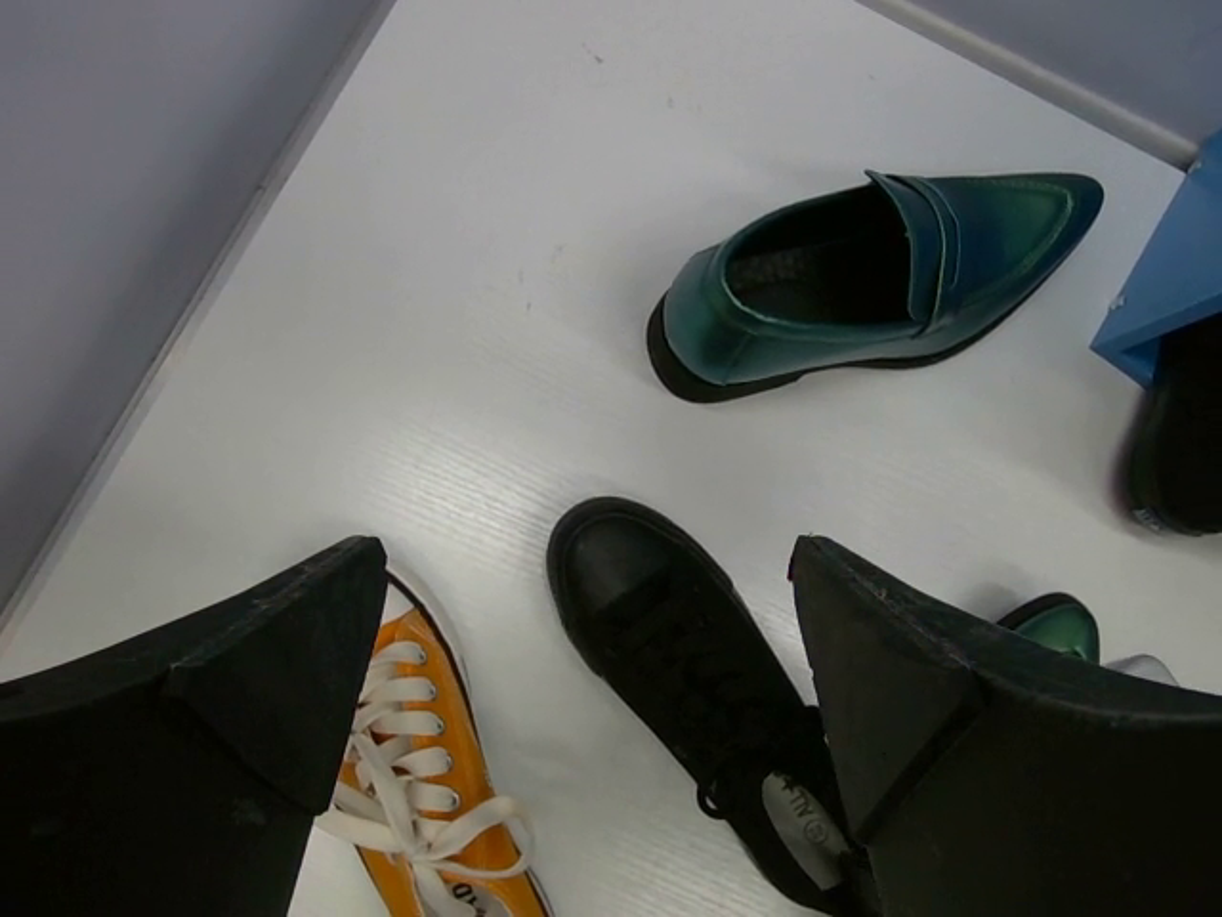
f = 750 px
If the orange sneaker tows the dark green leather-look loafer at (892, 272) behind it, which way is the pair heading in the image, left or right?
Left.

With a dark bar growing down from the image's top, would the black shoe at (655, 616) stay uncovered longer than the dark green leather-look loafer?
Yes.

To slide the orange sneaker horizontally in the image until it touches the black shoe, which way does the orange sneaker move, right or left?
Right.

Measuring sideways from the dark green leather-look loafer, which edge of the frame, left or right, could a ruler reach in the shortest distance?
Right.

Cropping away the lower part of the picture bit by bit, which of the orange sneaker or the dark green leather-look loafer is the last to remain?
The dark green leather-look loafer.

